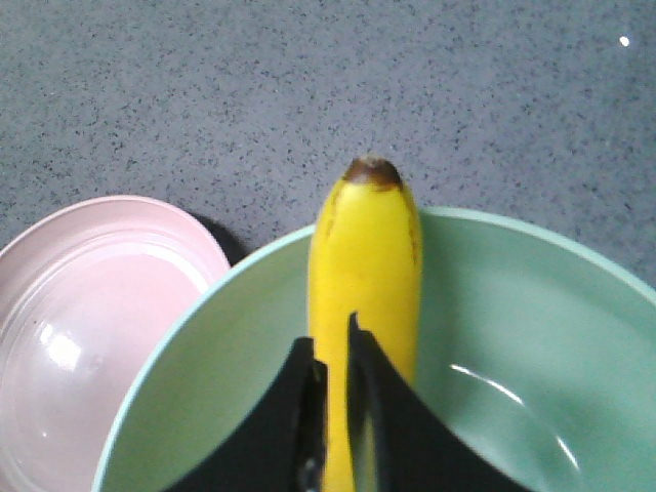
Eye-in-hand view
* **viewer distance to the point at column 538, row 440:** 0.212 m.
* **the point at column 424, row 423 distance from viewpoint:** 0.077 m.
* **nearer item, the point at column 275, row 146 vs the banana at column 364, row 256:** The banana at column 364, row 256.
